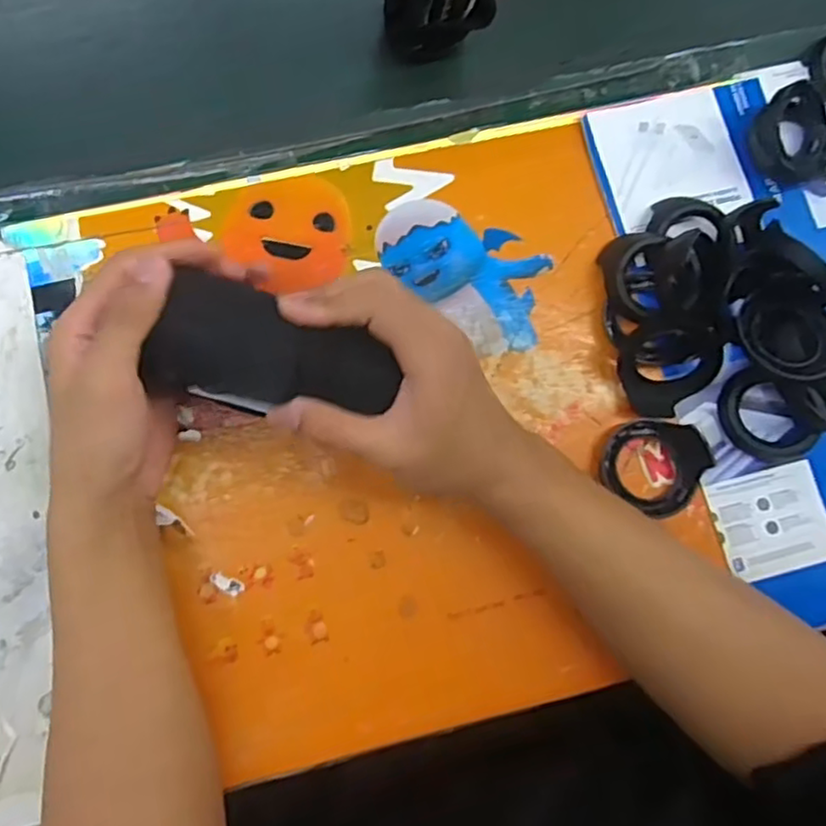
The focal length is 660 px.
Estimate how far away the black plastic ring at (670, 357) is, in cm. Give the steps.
Opposite edges: (616, 363), (723, 363)
Real size ≈ 7.1 cm
Size in the image = 723 - 616 = 107 px
Distance = focal length * real size / size in the image = 660 * 7.1 / 107 = 43.8 cm
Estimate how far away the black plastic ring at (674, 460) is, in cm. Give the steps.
Opposite edges: (607, 436), (695, 494)
Real size ≈ 6.8 cm
Size in the image = sqrt((695 - 607)^2 + (494 - 436)^2) = 105 px
Distance = focal length * real size / size in the image = 660 * 6.8 / 105 = 42.7 cm
